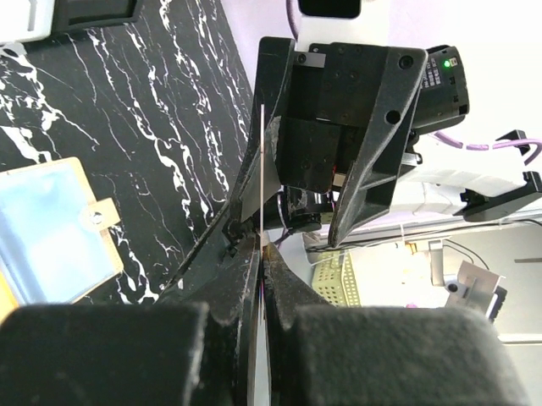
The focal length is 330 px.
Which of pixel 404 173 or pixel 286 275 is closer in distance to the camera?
pixel 286 275

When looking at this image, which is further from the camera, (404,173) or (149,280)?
(404,173)

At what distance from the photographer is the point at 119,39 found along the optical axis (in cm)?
35.0

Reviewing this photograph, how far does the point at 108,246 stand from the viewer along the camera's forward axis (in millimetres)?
282

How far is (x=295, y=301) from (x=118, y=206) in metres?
0.27

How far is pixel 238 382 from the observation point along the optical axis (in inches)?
2.55

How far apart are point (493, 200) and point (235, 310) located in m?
0.49

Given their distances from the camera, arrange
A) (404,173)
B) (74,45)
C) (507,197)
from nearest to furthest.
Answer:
(74,45)
(404,173)
(507,197)

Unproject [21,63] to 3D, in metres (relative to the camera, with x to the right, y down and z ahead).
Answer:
(-0.182, -0.107, 0.245)

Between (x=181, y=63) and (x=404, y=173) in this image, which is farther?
(x=181, y=63)

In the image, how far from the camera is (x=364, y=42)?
0.668 ft

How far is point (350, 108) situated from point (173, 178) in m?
0.25

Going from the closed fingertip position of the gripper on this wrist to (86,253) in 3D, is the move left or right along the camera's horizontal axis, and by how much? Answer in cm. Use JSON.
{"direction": "left", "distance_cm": 13.9}

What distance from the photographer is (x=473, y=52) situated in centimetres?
62.5

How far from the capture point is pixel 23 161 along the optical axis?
0.23 metres

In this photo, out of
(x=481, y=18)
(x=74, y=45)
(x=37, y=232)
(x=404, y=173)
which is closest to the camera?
(x=37, y=232)

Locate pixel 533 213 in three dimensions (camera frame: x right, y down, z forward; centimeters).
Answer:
(56.5, 1.7, 68.9)

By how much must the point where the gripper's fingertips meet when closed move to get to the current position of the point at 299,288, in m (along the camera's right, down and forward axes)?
(0.011, 0.004, -0.059)

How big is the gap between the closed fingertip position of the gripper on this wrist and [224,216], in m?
0.35

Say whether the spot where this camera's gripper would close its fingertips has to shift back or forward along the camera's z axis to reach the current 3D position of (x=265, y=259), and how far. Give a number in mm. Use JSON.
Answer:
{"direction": "back", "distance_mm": 32}

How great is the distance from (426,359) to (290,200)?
48.8 cm

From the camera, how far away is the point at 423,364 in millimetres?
30

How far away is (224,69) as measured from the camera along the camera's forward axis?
1.944 feet

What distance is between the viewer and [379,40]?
7.96 inches

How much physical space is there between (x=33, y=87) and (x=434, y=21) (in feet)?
2.19

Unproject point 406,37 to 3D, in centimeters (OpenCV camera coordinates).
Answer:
(27.4, -32.6, 63.9)

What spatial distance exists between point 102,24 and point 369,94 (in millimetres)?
242
